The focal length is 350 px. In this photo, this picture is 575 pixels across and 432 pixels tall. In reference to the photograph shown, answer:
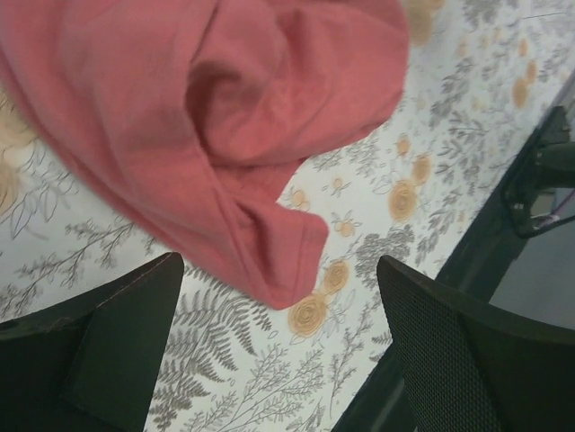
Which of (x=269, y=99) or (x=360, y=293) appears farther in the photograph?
(x=360, y=293)

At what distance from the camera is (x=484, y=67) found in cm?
40.2

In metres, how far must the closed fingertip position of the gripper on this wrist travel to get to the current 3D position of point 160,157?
0.07

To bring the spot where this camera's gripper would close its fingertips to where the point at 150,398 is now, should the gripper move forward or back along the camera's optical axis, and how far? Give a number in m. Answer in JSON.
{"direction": "back", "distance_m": 0.033}

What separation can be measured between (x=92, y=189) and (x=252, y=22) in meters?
0.12

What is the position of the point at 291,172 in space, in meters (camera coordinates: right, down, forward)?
(0.008, -0.036, 0.269)

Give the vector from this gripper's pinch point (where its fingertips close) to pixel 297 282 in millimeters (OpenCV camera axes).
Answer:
(15, 29, 117)

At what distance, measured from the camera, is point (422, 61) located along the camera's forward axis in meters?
0.34

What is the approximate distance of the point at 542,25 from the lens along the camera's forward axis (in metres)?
0.46

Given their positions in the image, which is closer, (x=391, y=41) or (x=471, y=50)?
(x=391, y=41)

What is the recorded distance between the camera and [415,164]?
1.159ft

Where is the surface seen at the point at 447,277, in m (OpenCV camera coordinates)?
(0.195, 0.068, 0.409)

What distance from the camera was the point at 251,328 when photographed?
269mm

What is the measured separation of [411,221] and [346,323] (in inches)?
4.86

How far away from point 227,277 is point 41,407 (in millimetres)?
175

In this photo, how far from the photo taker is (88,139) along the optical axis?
6.64 inches

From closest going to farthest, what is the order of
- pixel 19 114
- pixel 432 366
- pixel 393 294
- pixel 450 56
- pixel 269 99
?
pixel 432 366 → pixel 393 294 → pixel 19 114 → pixel 269 99 → pixel 450 56

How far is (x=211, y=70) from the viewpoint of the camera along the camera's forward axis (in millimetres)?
159

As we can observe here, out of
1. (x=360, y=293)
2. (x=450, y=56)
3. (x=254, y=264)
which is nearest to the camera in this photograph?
(x=254, y=264)

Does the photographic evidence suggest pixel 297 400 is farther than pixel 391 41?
Yes

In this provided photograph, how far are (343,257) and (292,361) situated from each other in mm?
98

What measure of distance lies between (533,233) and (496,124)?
0.18 meters

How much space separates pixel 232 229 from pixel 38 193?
10.7cm

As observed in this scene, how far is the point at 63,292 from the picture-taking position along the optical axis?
197mm

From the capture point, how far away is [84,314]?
82 millimetres

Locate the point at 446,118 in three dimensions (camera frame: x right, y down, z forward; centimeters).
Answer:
(17.6, -10.7, 37.2)

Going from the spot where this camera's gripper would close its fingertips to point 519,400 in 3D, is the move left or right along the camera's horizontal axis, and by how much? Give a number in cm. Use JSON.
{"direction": "right", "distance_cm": 4.3}
